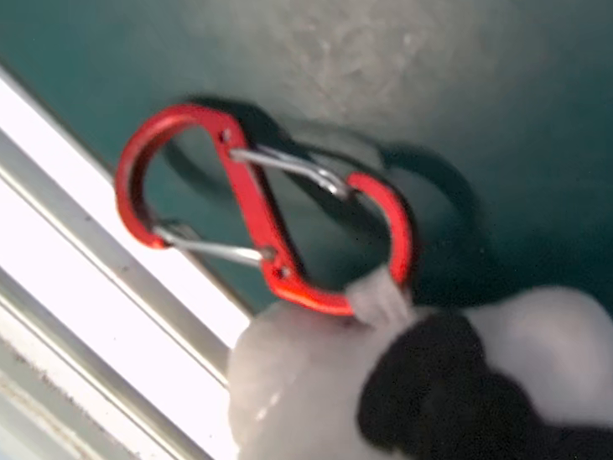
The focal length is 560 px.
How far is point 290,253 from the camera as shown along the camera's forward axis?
10.0cm

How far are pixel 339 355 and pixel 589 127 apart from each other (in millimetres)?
48

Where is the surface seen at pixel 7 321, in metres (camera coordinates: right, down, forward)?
(-0.063, 0.018, 0.147)

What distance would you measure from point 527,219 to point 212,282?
64 millimetres

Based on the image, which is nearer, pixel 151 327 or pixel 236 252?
pixel 236 252

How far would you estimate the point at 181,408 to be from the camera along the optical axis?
14.1cm

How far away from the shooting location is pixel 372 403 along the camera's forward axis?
7.1 centimetres

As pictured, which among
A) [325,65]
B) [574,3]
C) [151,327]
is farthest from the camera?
[151,327]

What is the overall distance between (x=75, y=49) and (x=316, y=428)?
0.07m

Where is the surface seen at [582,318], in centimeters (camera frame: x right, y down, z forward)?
(3.6, 1.1, 6.8)

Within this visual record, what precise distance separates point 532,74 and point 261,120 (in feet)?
0.15

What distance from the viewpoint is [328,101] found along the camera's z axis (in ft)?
0.31

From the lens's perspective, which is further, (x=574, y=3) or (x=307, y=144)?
(x=307, y=144)

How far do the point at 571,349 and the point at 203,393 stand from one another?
3.56 inches

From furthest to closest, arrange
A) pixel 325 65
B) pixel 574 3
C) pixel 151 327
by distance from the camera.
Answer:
1. pixel 151 327
2. pixel 325 65
3. pixel 574 3

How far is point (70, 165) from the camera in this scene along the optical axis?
12.1 centimetres

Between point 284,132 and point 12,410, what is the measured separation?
0.10m

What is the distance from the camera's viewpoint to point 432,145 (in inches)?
3.51

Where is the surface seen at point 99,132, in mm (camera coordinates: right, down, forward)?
(-36, -17, 116)

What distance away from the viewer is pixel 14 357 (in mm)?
151

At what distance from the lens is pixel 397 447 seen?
0.222 ft

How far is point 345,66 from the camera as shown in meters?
0.09

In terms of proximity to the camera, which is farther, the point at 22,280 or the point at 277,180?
the point at 22,280
